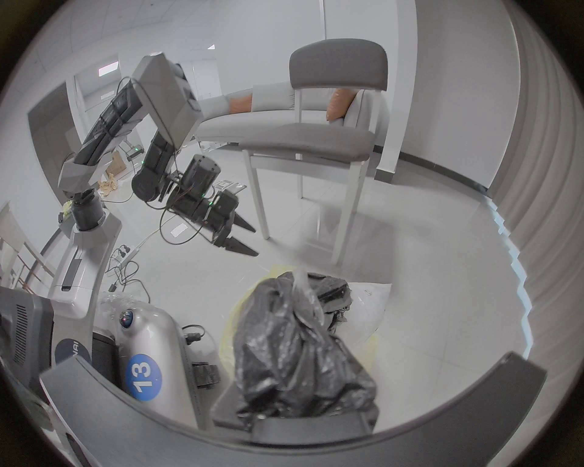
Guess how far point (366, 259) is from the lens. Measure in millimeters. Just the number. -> 621
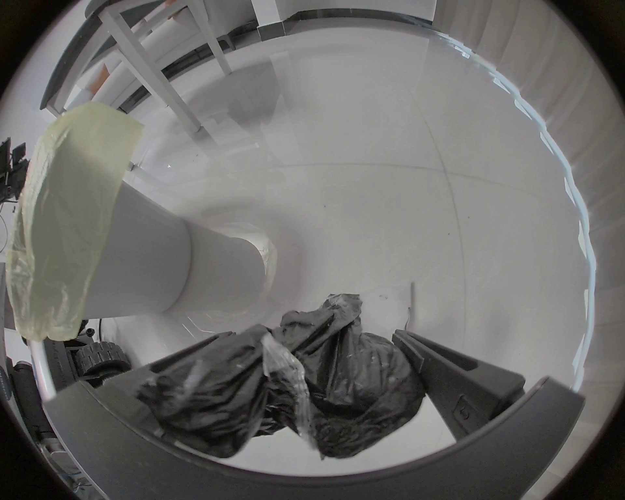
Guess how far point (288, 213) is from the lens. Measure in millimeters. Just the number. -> 227
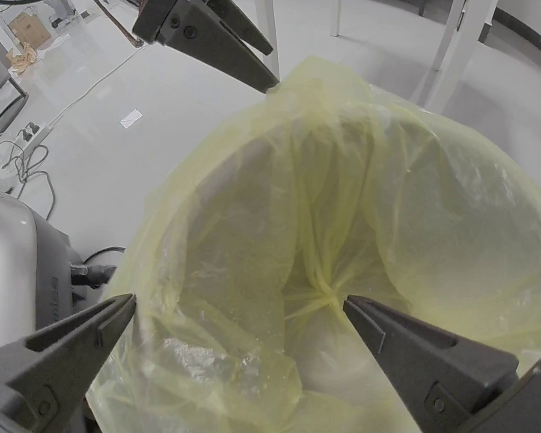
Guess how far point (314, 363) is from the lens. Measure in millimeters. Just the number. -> 256
